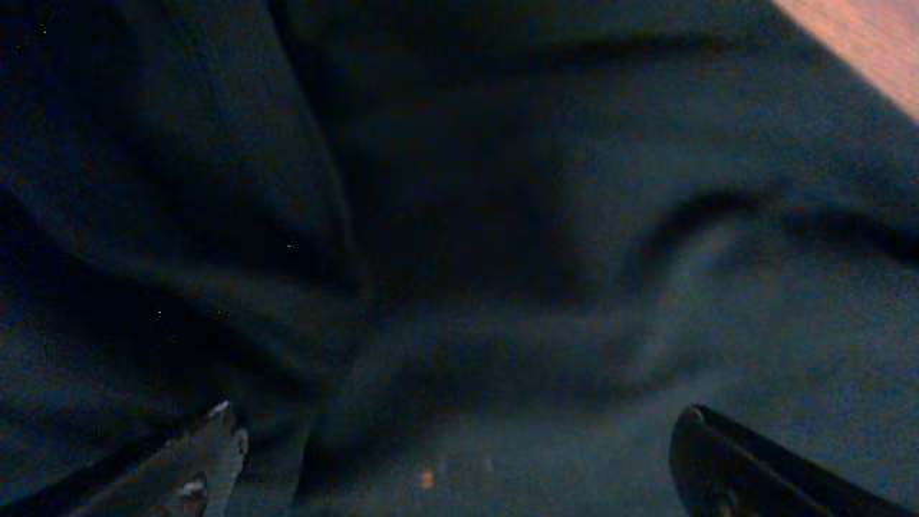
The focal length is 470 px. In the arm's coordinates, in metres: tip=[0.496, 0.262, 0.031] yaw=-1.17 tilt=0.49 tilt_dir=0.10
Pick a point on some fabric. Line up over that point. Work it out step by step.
Fabric: pixel (467, 229)
Where the gripper would land: (438, 393)
Offset right in the image ≈ 0.008 m
Offset up in the image ≈ 0.043 m
Image right, in the arm's axes = (cos(yaw), sin(yaw)) = (cos(-1.17), sin(-1.17)) = (0.390, -0.921)
Image up, in the arm's axes = (-sin(yaw), cos(yaw)) = (0.921, 0.390)
Move = offset right · image right + offset up · image up = 0.008 · (0.390, -0.921) + 0.043 · (0.921, 0.390) = (0.043, 0.009) m
New position = tip + move = (0.496, 0.262) + (0.043, 0.009) = (0.539, 0.271) m
Length of the move = √(0.043² + 0.009²) = 0.044 m
Lined up to begin with (within 0.02 m)? 0.044 ≥ 0.02, so no
